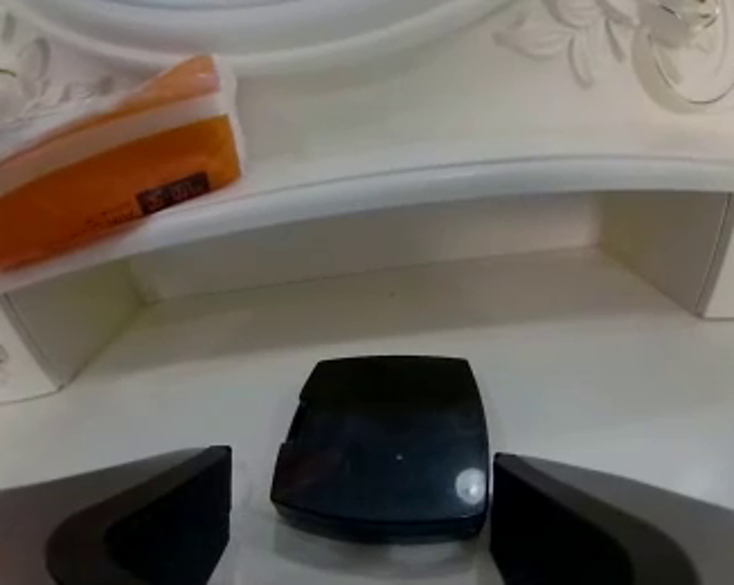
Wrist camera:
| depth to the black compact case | 3.9 inches |
